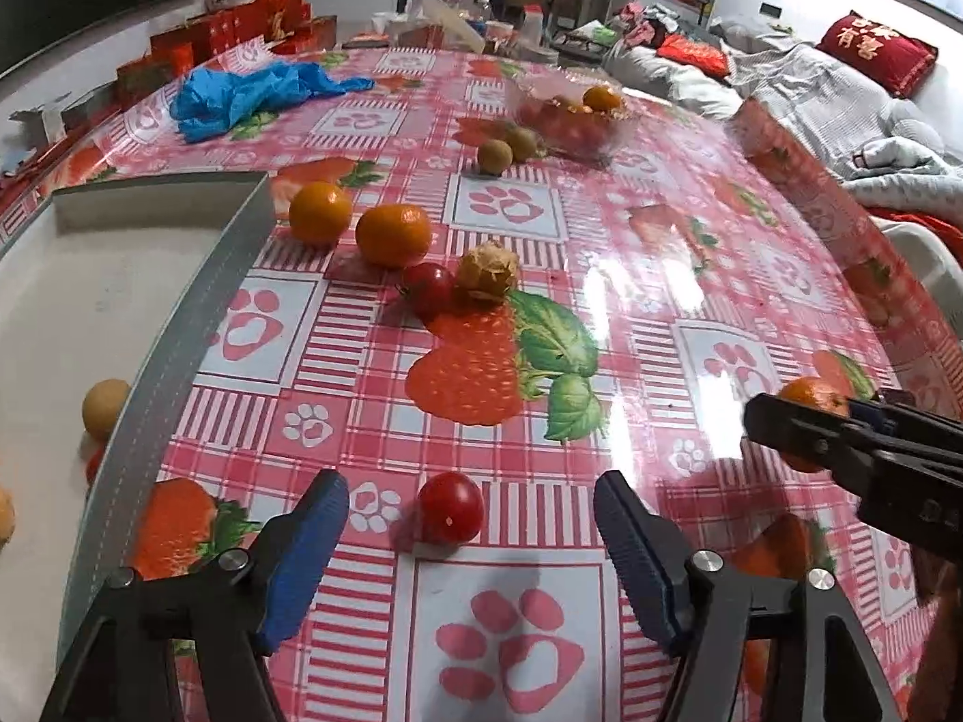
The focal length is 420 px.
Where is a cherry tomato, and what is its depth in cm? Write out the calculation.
Position in the image: (452, 503)
Endpoints: (419, 512), (483, 504)
Apparent size = sqrt((483 - 419)**2 + (512 - 504)**2) = 64 px
Physical size ~ 2.0 cm
Distance = focal length * physical size / apparent size = 420 * 2.0 / 64 = 13.1 cm
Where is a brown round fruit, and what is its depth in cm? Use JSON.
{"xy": [493, 155], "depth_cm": 26.5}
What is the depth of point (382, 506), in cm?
13.7
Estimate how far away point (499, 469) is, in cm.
15.1
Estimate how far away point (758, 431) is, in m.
0.129
